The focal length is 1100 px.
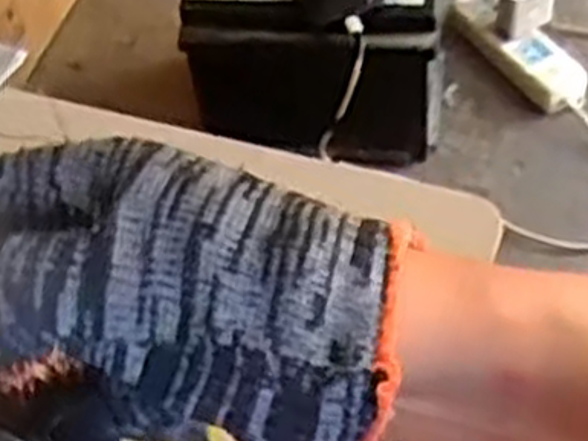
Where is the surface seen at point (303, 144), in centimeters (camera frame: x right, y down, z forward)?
(0.9, -7.2, 103.9)

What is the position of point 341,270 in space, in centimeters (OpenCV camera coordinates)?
(1.0, 1.1, 23.9)

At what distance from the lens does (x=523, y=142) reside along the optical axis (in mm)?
1078

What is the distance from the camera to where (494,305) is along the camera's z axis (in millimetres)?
250

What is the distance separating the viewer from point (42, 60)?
47.81 inches

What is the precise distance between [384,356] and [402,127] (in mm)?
852

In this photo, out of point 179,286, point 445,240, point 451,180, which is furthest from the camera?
point 451,180

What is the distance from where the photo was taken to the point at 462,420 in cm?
26.3

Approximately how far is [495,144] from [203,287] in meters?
0.879

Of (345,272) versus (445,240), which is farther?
(445,240)

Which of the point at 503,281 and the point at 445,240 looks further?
the point at 445,240

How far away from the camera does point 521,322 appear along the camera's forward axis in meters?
0.250

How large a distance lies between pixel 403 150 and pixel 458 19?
0.174m

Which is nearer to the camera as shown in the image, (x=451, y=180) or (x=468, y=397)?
(x=468, y=397)

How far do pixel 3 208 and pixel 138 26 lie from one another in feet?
3.259

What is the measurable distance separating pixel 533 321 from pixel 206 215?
7.7cm

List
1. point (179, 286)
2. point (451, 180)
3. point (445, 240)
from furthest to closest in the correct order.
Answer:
point (451, 180) → point (445, 240) → point (179, 286)

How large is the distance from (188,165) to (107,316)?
4.3 cm

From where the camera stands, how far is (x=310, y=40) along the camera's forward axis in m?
0.958

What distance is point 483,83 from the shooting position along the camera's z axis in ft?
3.676

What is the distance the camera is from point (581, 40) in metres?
1.148

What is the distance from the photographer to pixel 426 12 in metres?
0.953

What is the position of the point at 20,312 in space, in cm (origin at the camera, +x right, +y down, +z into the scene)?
(-5.7, 1.9, 23.3)
